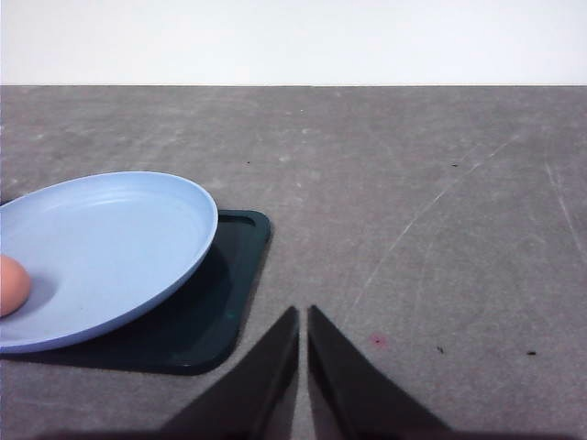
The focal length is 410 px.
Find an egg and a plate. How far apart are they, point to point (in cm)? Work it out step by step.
Egg: at (15, 280), depth ≈ 26.2 cm
Plate: at (105, 243), depth ≈ 33.0 cm
Gap across the image ≈ 3.1 cm
Depth gap = 33.0 - 26.2 = 6.8 cm
Total distance = √(gap across the image² + depth gap²) = √(3.1² + 6.8²) = 7.5 cm
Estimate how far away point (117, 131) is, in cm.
55.0
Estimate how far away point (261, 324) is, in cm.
26.9
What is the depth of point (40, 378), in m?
0.240
